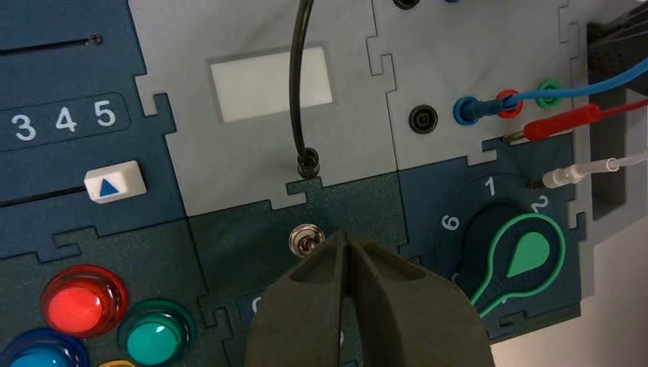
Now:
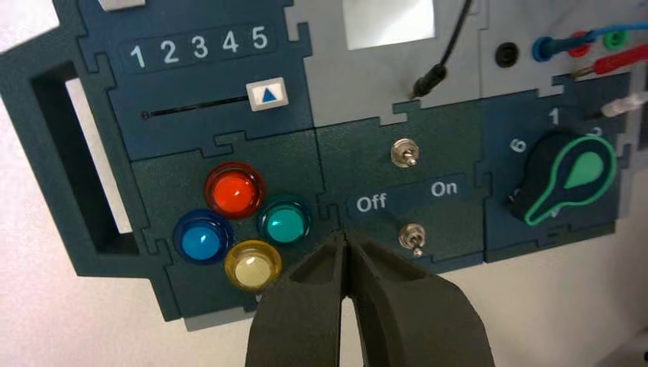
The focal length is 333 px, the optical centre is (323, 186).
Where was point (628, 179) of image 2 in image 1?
[586, 254]
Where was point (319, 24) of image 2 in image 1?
[181, 95]
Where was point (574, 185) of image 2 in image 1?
[518, 272]
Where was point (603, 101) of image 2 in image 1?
[545, 167]
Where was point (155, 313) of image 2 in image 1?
out of view
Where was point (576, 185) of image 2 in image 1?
[520, 272]
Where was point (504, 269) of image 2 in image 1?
hidden
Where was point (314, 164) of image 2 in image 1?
[191, 261]
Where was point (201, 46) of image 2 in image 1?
[25, 126]
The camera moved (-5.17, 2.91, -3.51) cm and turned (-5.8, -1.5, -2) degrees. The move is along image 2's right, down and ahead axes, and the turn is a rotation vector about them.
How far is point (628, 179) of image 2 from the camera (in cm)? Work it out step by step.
Match in image 1: (586, 254)
Lens distortion: small
Without the rotation = (586, 254) rotated by (5.8, 1.5, 2) degrees = (594, 230)
Disparity in y = 230 − 179 = 51 px
Pixels from centre = 230 − 186 = 44 px
Depth = (focal length × move down − pixels from centre × move ahead) ÷ disparity = (333 × 2.91 − 44 × (-3.51)) ÷ 51 = (969.03 − (-154.44)) ÷ 51 = 1123.47 ÷ 51 = 22.0 cm
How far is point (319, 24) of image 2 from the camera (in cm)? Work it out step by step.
Match in image 1: (181, 95)
Lens distortion: small
Without the rotation = (181, 95) rotated by (5.8, 1.5, 2) degrees = (190, 54)
Disparity in x = 190 − 319 = -129 px
Pixels from centre = 190 − 323 = -133 px
Depth = (focal length × move right − pixels from centre × move ahead) ÷ disparity = (333 × (-5.17) − (-133) × (-3.51)) ÷ (-129) = (-1721.61 − 466.83) ÷ (-129) = -2188.44 ÷ (-129) = 17.0 cm
